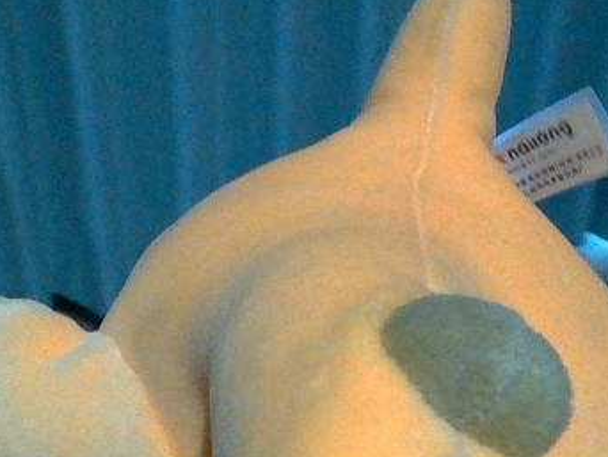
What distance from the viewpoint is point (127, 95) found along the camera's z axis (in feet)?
3.04

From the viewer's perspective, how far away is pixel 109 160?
3.102 feet

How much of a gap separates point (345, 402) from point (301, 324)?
2.0 cm

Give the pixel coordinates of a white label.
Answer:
(560, 150)

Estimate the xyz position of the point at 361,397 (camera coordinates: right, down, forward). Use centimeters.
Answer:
(0.5, 1.6, 6.6)

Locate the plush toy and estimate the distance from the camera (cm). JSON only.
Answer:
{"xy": [384, 393], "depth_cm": 6.6}

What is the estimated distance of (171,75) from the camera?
932 mm

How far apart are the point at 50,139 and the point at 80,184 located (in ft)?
0.22

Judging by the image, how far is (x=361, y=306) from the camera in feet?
0.27

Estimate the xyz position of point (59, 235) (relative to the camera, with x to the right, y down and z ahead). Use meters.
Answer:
(-0.345, 0.010, 0.990)

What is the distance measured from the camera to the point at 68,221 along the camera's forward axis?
3.211 ft

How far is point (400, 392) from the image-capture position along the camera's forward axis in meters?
0.07

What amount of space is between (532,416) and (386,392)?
14mm

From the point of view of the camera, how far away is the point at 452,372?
0.218 ft

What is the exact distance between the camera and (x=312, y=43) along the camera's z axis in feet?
3.19

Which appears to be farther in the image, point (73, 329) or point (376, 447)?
point (73, 329)

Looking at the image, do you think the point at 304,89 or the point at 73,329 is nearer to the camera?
the point at 73,329

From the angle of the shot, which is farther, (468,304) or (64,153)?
(64,153)

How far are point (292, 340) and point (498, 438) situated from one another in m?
0.03
